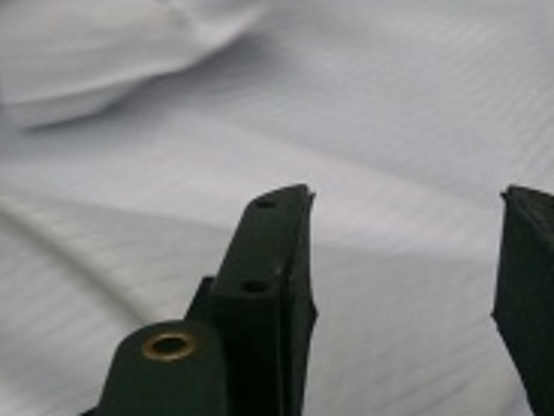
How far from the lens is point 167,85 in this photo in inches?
10.30

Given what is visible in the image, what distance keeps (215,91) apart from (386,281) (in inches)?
4.40

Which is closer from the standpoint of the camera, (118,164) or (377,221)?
(377,221)

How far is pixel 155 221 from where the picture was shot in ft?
0.691

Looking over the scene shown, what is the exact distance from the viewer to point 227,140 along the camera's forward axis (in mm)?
236

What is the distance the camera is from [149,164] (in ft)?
0.759

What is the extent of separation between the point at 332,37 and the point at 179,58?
0.067 meters

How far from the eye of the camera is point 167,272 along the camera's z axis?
0.195 m

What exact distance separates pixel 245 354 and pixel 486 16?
0.239 m

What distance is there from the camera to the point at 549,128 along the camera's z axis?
0.221m

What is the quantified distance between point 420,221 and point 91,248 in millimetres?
100

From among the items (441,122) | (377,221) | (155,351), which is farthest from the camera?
(441,122)

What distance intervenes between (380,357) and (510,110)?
0.368 feet

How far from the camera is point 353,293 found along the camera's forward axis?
183 mm

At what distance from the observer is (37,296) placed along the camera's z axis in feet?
0.640

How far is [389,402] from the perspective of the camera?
15.9 cm

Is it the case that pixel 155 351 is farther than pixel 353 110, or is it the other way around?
pixel 353 110

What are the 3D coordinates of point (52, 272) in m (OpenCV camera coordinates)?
(-0.065, 0.019, 0.201)

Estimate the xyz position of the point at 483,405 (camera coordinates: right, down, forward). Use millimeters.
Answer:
(51, 49, 156)

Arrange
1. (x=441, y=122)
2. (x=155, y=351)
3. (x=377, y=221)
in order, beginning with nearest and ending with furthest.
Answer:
1. (x=155, y=351)
2. (x=377, y=221)
3. (x=441, y=122)

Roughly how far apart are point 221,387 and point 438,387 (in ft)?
0.358

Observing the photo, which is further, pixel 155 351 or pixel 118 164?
pixel 118 164

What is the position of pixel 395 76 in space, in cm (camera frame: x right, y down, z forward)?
(4.6, -5.1, 25.0)
